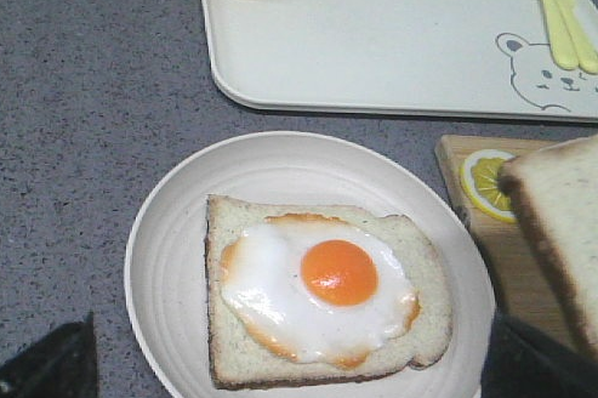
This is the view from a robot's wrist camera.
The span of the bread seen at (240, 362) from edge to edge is 13.3 centimetres.
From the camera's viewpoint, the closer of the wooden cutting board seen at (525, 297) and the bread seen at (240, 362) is the bread.
